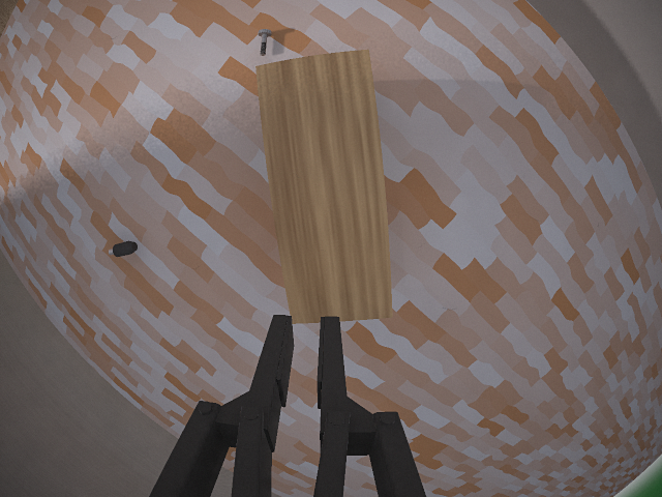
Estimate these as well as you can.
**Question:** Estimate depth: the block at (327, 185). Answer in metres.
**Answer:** 0.142 m.

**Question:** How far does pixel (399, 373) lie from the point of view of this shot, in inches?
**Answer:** 9.6 in.

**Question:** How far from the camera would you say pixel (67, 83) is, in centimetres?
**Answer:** 18.9 cm.

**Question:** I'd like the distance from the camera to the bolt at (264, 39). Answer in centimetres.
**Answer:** 17.1 cm.

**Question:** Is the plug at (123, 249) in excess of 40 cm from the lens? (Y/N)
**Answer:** N.

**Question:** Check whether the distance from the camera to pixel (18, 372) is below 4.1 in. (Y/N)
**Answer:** N.

